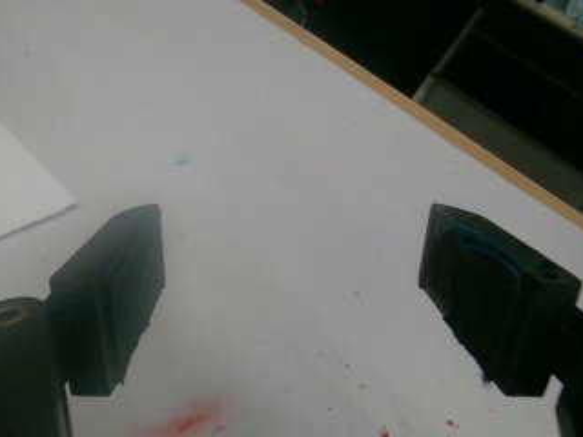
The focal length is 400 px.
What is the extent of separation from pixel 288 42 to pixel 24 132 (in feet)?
0.999

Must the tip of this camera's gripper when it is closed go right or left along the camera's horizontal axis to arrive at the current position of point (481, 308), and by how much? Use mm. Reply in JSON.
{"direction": "right", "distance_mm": 38}

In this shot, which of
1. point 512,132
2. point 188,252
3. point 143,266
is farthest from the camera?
point 512,132

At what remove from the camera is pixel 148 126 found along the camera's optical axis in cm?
24.9

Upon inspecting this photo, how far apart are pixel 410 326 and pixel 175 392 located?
0.438 feet

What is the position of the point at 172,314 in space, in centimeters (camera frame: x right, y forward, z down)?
(-5.3, 17.1, 4.2)

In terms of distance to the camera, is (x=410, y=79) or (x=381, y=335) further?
(x=410, y=79)

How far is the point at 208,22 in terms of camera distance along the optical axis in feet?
1.276

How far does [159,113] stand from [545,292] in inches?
9.74

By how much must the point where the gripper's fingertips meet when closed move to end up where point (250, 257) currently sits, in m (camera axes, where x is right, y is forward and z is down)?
(-0.022, 0.098, 0.015)

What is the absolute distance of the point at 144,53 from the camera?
305 millimetres

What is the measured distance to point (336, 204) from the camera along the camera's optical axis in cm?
27.2

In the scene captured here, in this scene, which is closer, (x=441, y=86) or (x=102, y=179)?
(x=102, y=179)

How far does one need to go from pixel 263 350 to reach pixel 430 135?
31.3 centimetres

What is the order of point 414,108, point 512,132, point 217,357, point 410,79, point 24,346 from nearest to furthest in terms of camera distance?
point 24,346
point 217,357
point 414,108
point 512,132
point 410,79

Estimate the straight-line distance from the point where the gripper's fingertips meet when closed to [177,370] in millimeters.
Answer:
84

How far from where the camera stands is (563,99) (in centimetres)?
136.4

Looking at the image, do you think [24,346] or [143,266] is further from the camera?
[143,266]

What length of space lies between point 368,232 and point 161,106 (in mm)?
165

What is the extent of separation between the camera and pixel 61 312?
64 mm

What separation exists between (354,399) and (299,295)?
0.055 metres

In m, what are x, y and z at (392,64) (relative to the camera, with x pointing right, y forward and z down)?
(0.420, 1.689, -0.645)

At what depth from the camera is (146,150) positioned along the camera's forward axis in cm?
23.4

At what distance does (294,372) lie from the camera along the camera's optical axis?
17.7cm

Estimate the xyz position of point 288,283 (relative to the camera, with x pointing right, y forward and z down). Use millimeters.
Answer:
(-2, 210, 34)

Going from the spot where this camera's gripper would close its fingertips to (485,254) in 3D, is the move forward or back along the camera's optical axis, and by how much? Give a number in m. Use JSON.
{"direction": "back", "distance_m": 0.032}

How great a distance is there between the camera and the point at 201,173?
9.39 inches
